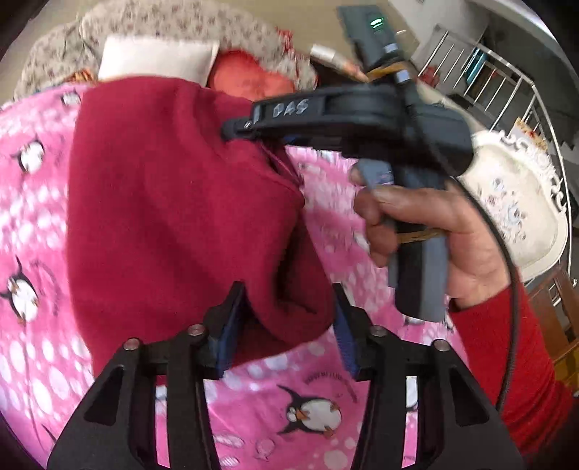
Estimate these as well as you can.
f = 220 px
Tell me the distance from the viewpoint to the spot at [267, 153]. Measure in cm. Answer: about 15.6 cm
In this image, is the spot at [227, 393] over 5 cm away from the camera? Write 1 for yes and 0 for no. Answer: 1
How far does the camera sit from the spot at [180, 344]? Measure in cm. Answer: about 6.6 cm
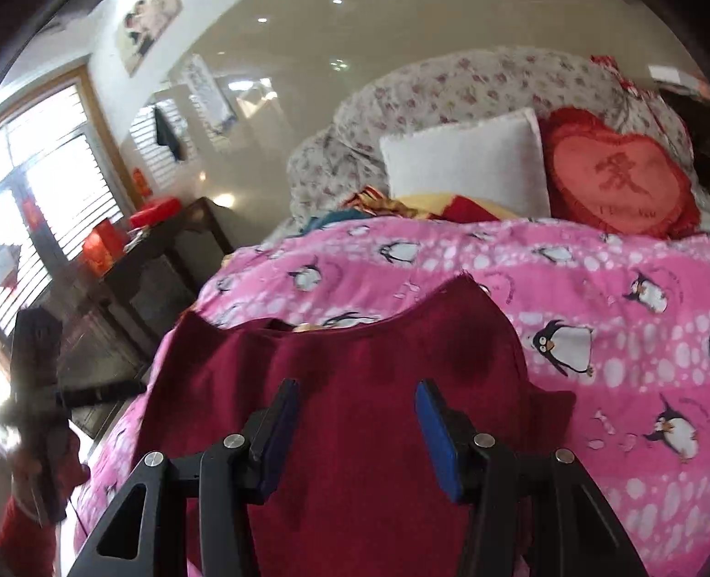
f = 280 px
Tell me the distance from the viewpoint to the spot at [393, 159]. Measure in cm. Answer: about 66.4 cm
In this image, is the spot at [163, 361] over 13 cm away from the camera? Write 1 for yes and 0 for no. Answer: 1
How far does the camera sit from the spot at [226, 198]? Measure in cm. Answer: about 151.9 cm
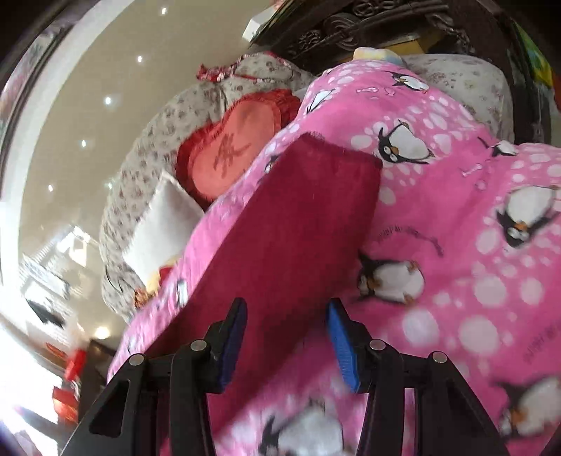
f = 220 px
Tell me the distance from the viewpoint to the spot at [147, 274]. Measure in cm. Answer: about 64.5 cm
In this image, is the spot at [263, 347] over 5.6 cm away from the camera? Write 1 for yes and 0 for no. Answer: 1
How far does the camera sit from the spot at [432, 106]? Measure in cm. Answer: about 14.3 cm
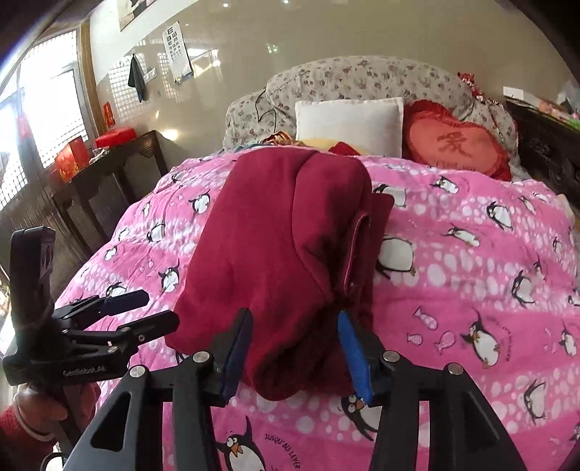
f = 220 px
Tell me the distance from the viewpoint to the spot at [174, 381]. Measure in cm. Answer: about 6.1 cm
In this image, is the spot at [318, 404] over 40 cm away from the camera? Write 1 for yes and 0 for no. Answer: 0
How far does the camera sit from the spot at [251, 156]? Measure in cm. Answer: about 26.0 cm
